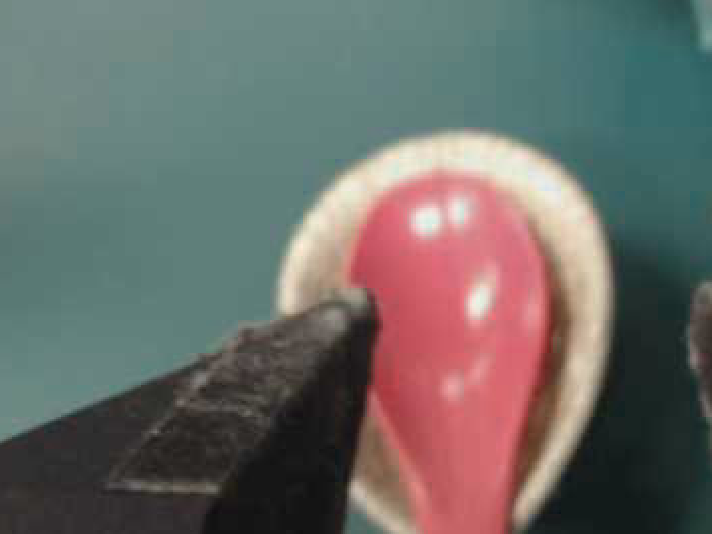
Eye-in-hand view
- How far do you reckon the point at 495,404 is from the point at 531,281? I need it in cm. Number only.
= 2.6
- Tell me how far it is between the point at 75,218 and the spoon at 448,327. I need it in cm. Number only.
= 11.4
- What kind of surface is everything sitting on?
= A plain teal surface
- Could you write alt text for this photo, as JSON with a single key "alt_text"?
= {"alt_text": "Blurry close-up of a glossy pink spoon lying face down on a beige, spoon-shaped holder, with a dark gripper finger in front"}
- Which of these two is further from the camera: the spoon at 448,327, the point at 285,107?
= point at 285,107
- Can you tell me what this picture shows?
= A dark gripper finger reaches over a shiny pink spoon that lies face down on a beige, rounded piece against a teal background.
